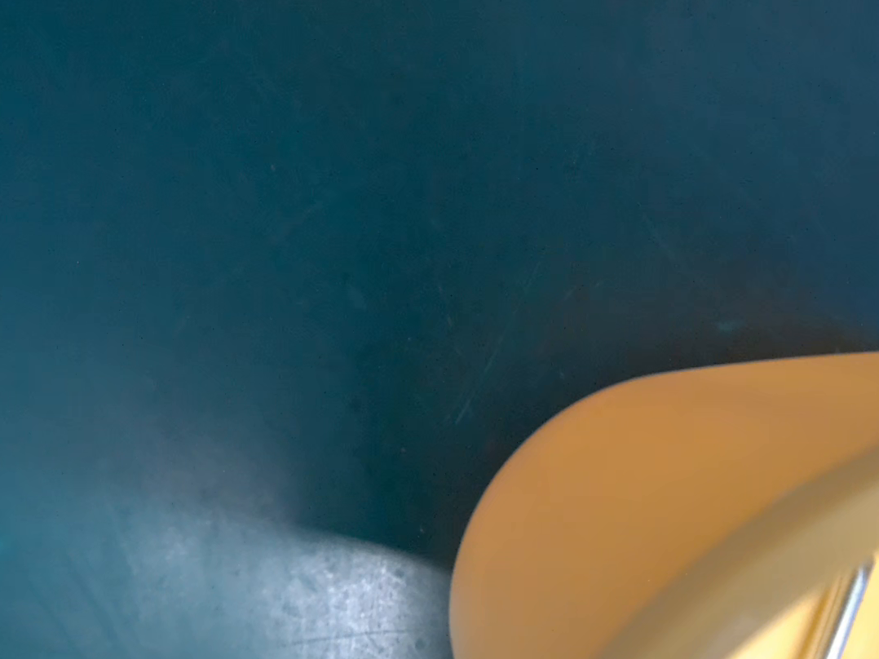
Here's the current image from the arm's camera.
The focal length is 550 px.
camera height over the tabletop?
The camera is at 10.1 cm.
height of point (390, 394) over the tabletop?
It's 0.0 cm up.
